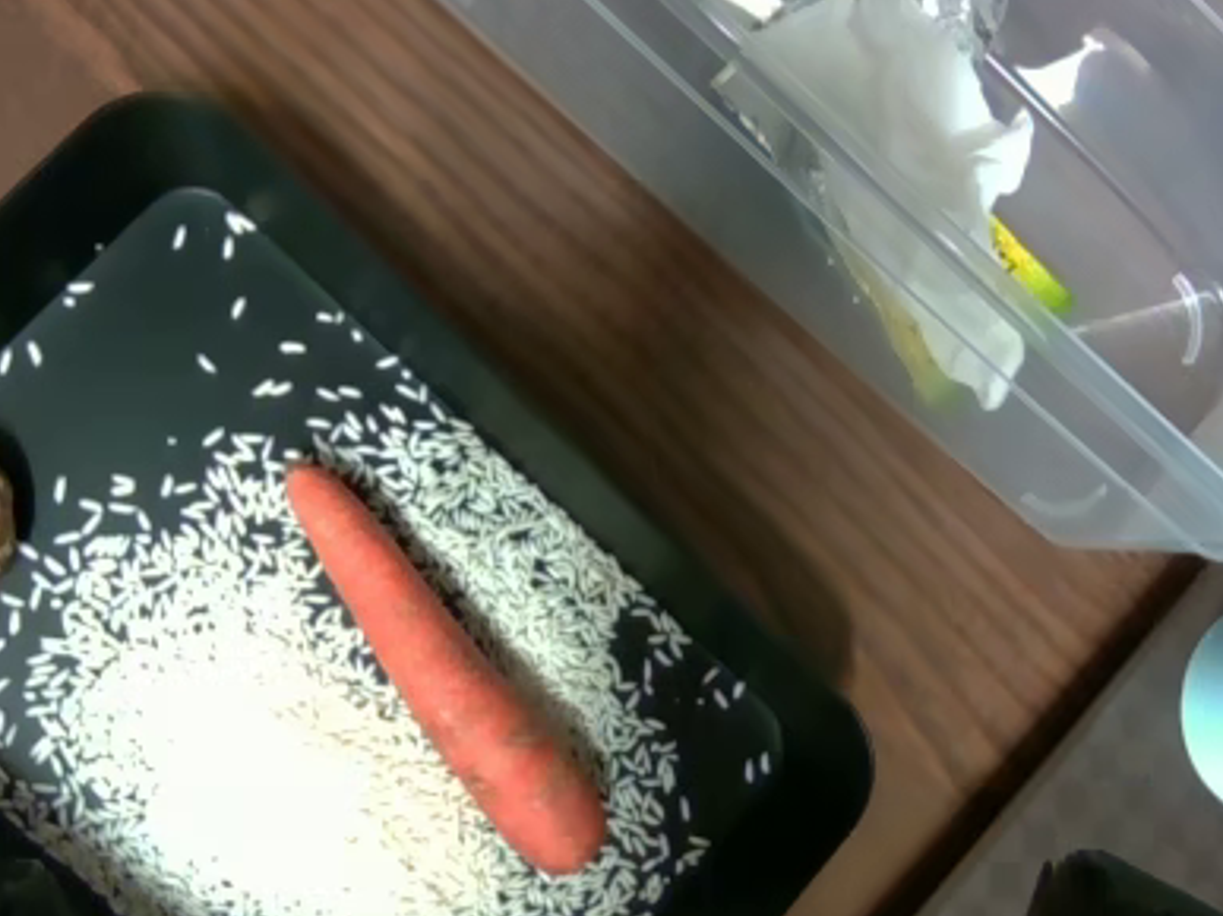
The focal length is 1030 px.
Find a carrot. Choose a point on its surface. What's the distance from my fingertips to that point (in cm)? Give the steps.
Where the fingertips would meet: at (540, 912), depth: about 9.5 cm
Carrot: at (500, 750), depth: about 27.7 cm
Forward = object depth - fingertip depth = 27.7 - 9.5 = 18.2 cm
Right of the fingertips: about -1.3 cm
Down from the fingertips: about 2.0 cm
Total distance = sqrt(forward^2 + right^2 + down^2) = sqrt(18.2^2 + (-1.3)^2 + 2.0^2) = 18.4 cm
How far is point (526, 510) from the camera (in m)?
0.307
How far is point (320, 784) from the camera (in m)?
0.295
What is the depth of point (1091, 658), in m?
0.349
